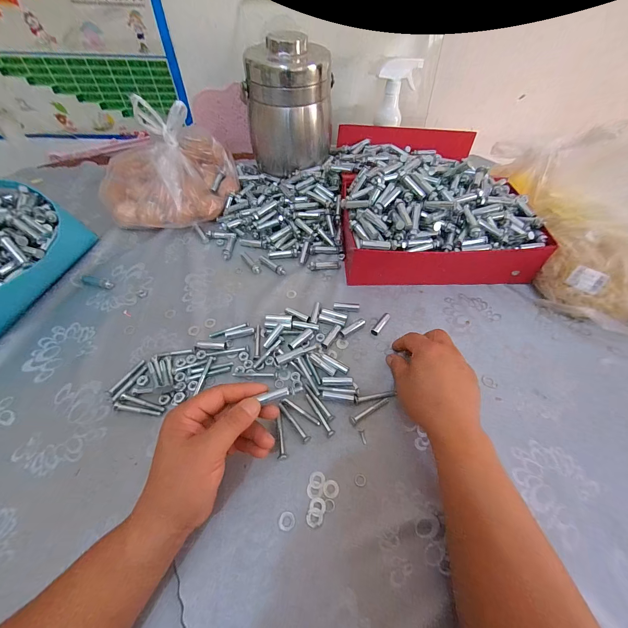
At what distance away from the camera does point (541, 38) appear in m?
0.61

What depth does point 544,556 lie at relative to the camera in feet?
0.73

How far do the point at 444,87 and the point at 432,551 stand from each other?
0.82 meters

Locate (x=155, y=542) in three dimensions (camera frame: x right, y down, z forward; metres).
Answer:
(-0.118, 0.170, 0.216)

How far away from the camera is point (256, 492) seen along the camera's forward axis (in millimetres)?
302

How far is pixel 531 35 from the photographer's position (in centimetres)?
60.6

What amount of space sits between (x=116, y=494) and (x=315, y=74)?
0.65 metres

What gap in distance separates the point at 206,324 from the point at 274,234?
0.20 meters

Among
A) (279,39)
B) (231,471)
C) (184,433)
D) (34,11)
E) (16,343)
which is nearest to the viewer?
(184,433)

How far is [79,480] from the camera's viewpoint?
304mm

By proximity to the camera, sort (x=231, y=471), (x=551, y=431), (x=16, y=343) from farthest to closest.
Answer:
(x=16, y=343), (x=551, y=431), (x=231, y=471)

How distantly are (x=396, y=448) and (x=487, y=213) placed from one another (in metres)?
0.36

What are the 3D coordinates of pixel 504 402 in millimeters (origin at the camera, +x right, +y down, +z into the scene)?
(236, 110, 360)

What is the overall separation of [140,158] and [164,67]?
240 mm

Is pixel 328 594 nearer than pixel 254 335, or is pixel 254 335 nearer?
pixel 328 594

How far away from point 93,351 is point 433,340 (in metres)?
0.44

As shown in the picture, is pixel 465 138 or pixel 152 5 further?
pixel 465 138

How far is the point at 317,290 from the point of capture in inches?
18.19

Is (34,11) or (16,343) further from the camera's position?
(34,11)

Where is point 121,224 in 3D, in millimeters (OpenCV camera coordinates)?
(-347, -162, 525)

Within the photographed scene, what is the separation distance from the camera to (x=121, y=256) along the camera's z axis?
1.666ft

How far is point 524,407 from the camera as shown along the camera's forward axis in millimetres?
359

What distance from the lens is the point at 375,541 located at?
28.0cm
